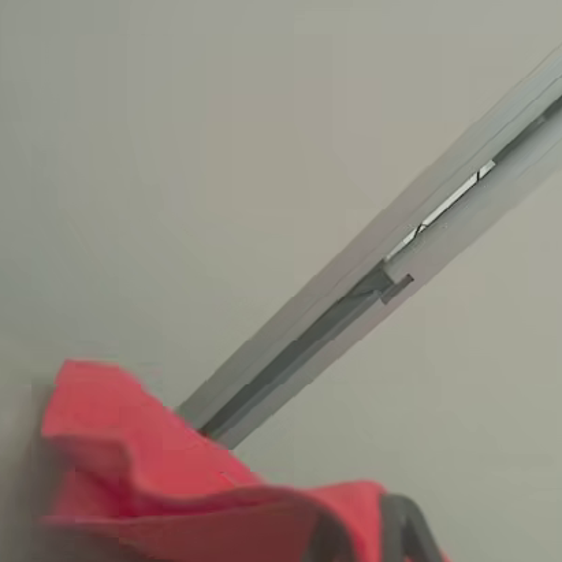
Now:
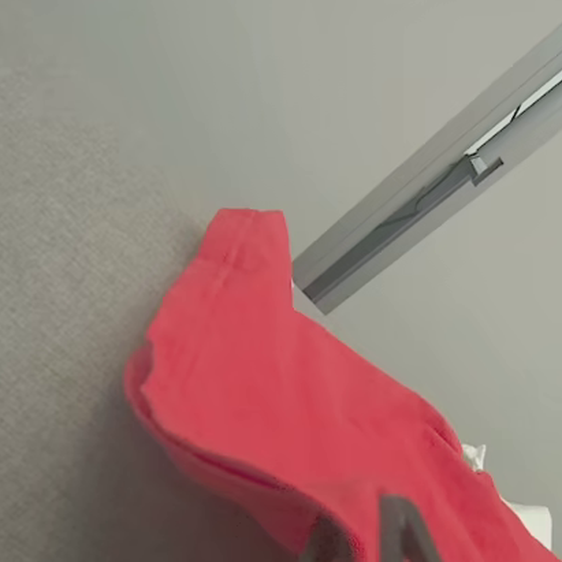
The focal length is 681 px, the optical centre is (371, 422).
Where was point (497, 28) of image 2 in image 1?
[394, 139]
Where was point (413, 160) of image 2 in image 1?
[313, 284]
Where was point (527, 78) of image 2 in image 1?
[432, 190]
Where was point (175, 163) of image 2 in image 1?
out of view
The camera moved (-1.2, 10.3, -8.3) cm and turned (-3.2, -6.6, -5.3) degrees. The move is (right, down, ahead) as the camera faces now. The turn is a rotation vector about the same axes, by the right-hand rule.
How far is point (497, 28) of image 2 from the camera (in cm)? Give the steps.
Match in image 1: (394, 139)
Lens distortion: too large to triangulate
Depth ≈ 58.9 cm
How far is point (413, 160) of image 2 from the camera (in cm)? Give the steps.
Match in image 1: (313, 284)
Lens distortion: small
Corrected for the turn = (313, 284) rotated by (3.2, 6.6, 5.3) degrees = (406, 243)
Parallax in y = 243 - 160 = 83 px
Pixels from centre = 243 - 422 = -179 px
Depth = (focal length · move down - pixels from centre · move ahead) / parallax = (681 · 10.3 - (-179) · (-8.3)) / 83 = (7014.3 - 1485.7) / 83 = 5528.6 / 83 = 66.6 cm
